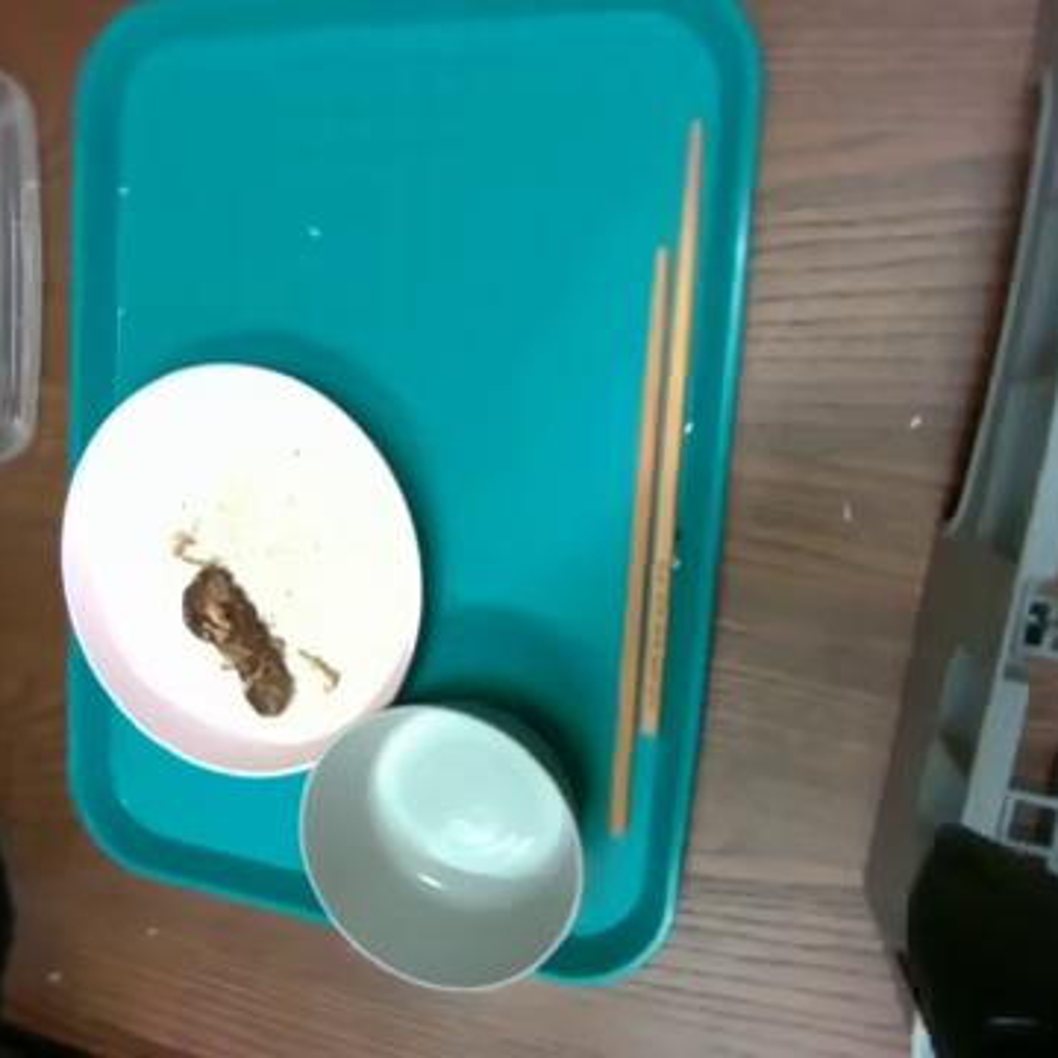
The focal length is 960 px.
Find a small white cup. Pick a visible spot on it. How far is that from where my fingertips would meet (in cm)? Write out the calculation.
Where the fingertips would meet: at (454, 875), depth ≈ 9.5 cm
Small white cup: at (442, 841), depth ≈ 42.7 cm
Forward = object depth − fingertip depth = 42.7 − 9.5 = 33.2 cm
Right of the fingertips ≈ -0.6 cm
Down from the fingertips ≈ 10.7 cm
Straight-line distance = √(forward² + right² + down²) = √(33.2² + (-0.6)² + 10.7²) = 34.9 cm
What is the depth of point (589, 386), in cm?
38.5
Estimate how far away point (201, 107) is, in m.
0.428
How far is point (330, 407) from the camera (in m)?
0.404
